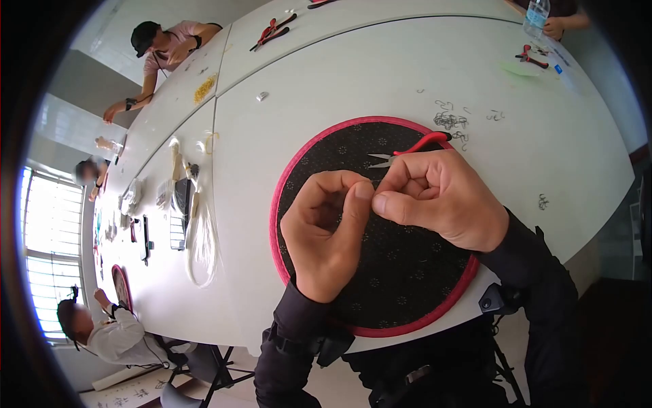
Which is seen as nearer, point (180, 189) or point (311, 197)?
point (311, 197)

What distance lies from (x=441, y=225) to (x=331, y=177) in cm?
9.2

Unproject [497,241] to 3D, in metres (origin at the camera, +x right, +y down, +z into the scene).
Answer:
(0.126, 0.021, 0.131)

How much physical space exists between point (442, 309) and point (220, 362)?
1072mm

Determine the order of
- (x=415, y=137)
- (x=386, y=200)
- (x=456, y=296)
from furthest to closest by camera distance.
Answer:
(x=415, y=137) → (x=456, y=296) → (x=386, y=200)

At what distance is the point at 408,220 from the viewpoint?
0.470 feet

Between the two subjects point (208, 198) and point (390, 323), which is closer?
point (390, 323)

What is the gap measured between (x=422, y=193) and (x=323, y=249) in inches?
3.67

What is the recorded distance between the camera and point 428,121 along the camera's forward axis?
271 millimetres

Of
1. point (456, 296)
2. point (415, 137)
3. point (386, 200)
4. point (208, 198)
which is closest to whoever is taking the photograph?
point (386, 200)

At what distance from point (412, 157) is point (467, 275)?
0.558 ft

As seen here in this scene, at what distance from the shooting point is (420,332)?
0.741 ft

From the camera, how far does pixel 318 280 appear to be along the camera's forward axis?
0.17 m

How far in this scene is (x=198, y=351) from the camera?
2.350ft

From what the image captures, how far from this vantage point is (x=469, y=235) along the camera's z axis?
0.442 ft

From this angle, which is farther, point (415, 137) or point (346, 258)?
point (415, 137)

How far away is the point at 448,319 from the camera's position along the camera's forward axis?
22.0 cm

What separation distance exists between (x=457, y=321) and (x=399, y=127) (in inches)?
10.96

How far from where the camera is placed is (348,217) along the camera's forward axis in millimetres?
164

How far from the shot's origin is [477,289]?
0.708 feet

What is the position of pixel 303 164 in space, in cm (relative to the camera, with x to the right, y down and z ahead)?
(-5.3, -7.3, 29.5)

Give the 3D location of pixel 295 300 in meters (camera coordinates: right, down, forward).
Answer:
(-0.045, 0.087, 0.197)

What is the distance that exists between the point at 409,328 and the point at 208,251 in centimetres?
36.8
